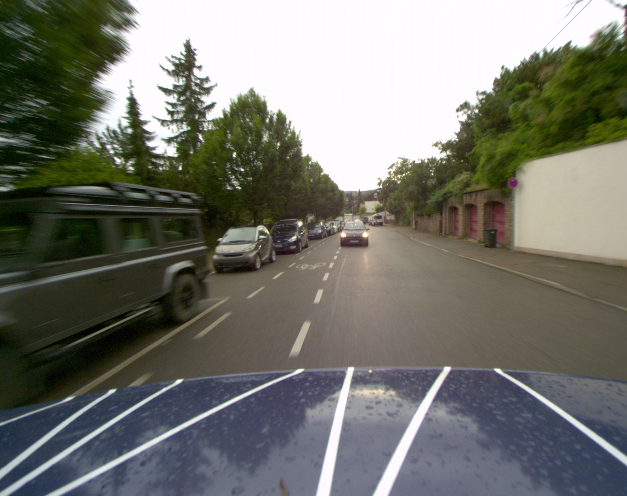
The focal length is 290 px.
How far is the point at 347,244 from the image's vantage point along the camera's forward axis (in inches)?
647

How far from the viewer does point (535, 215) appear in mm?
9543

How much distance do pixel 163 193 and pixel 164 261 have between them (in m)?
11.9

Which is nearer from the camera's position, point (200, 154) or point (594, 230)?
point (594, 230)

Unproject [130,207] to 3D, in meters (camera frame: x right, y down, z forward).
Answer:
(-2.52, -0.59, 4.38)

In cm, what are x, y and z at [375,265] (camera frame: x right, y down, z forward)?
(236, 62, 1031)

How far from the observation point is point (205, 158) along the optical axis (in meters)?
15.4

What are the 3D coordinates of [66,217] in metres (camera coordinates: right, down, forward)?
(-2.60, -0.35, 3.44)

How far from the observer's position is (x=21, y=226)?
3141mm

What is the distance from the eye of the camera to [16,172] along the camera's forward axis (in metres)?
4.35

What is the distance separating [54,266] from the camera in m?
3.05

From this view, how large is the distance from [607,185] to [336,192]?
3103cm

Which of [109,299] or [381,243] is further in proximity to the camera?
[381,243]

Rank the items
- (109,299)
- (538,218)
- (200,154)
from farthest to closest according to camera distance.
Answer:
(200,154)
(538,218)
(109,299)

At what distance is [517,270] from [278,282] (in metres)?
7.12

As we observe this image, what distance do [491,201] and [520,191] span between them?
10.1 ft

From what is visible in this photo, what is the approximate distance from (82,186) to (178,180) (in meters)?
5.87

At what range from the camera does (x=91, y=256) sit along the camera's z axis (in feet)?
12.5

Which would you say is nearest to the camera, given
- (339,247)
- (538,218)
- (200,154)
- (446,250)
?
(538,218)

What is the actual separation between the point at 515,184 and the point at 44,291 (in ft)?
42.8

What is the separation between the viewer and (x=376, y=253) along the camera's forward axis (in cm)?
1416

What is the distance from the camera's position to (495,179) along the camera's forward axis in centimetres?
1142
